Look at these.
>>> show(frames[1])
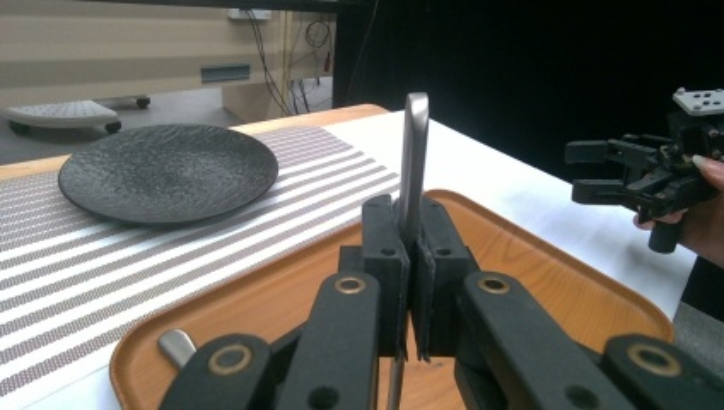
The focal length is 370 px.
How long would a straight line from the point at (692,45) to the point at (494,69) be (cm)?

54.2

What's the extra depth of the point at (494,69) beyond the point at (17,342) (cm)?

105.9

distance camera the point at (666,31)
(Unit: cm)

88.7

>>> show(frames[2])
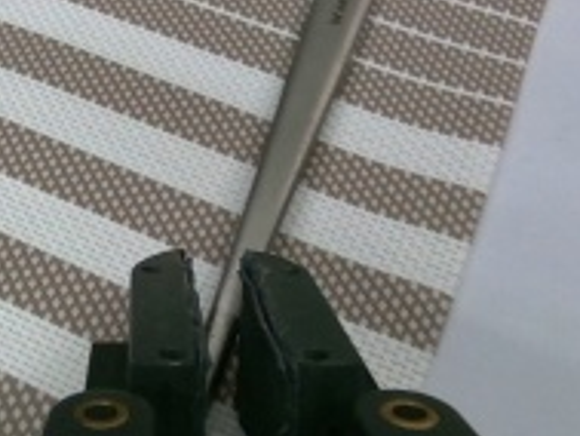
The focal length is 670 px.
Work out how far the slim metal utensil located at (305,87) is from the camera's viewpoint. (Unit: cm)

13.6

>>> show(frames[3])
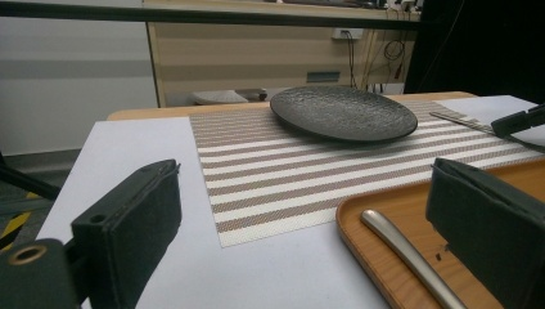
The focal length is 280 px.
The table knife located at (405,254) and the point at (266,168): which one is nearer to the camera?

table knife located at (405,254)

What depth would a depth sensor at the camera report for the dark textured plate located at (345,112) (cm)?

43.2

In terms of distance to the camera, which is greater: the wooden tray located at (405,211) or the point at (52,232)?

wooden tray located at (405,211)

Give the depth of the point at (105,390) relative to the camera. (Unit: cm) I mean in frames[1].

21.8

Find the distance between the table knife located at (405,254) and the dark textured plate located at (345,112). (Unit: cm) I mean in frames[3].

27.4

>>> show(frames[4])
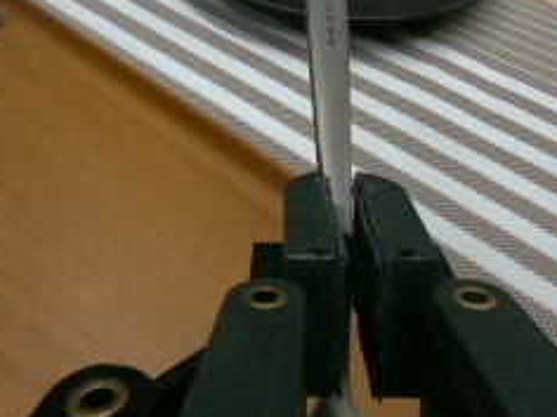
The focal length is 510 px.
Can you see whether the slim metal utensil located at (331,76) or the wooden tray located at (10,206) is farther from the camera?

wooden tray

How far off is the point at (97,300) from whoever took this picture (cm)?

17.1

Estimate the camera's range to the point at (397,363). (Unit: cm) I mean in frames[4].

7.0

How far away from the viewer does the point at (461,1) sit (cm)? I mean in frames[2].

16.2

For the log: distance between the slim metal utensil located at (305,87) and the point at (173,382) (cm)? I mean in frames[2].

8.3

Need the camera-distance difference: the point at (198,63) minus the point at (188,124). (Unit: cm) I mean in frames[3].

98.2

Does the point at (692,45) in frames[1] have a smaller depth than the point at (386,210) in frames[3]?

no

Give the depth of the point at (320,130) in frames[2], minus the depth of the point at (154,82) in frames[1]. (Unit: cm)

-122.4

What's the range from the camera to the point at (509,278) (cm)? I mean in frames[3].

6.6

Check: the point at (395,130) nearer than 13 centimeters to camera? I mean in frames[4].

no

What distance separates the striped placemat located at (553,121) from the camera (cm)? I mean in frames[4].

24.5

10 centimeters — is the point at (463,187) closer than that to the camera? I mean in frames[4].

no

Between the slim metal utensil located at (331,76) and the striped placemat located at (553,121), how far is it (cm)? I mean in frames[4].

18.0

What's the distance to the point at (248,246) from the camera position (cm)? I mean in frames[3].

20.3

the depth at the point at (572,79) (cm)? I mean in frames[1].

108.3

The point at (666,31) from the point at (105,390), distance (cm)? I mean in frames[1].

122.9

